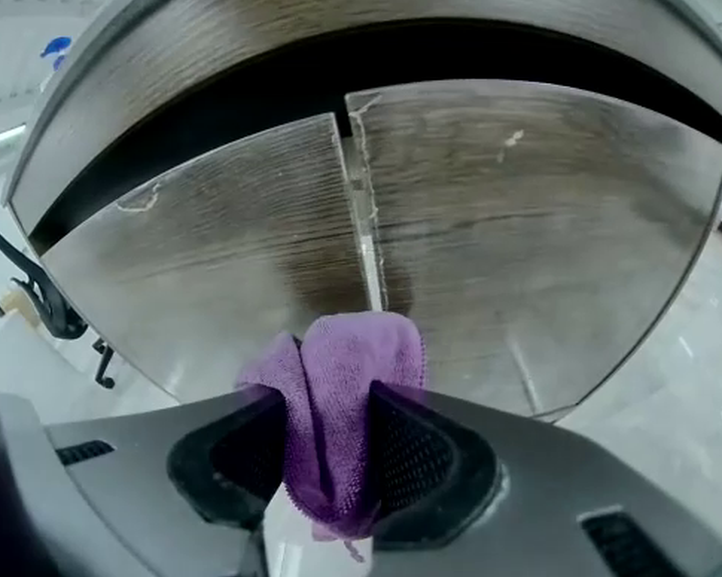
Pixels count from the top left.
Query: Can you tell if the point at (280, 274) is closer to the camera than the cloth at (337, 406)? Yes or no?
Result: no
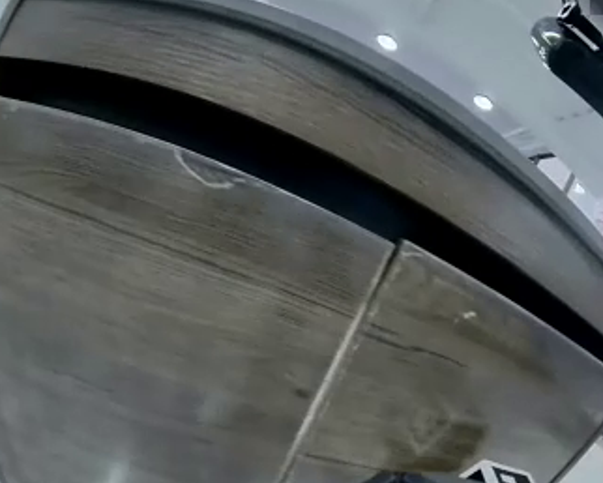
Query: Can you tell if the point at (596, 145) is closer to the camera than the point at (306, 251)? Yes or no?
Result: no
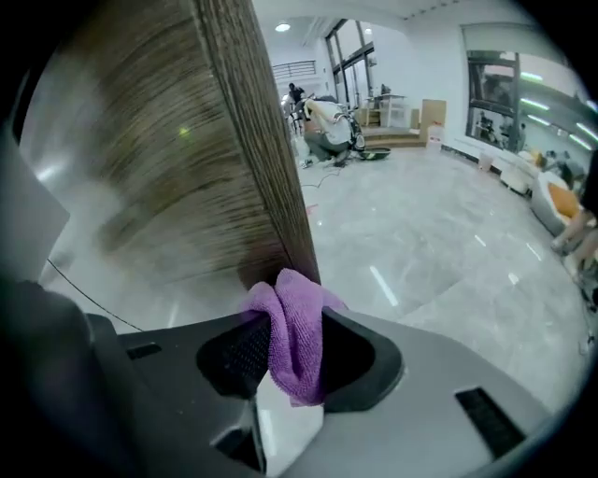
Query: Can you tell if the purple cloth at (293, 351) is closer to the camera than the point at (334, 189)? Yes or no?
Result: yes
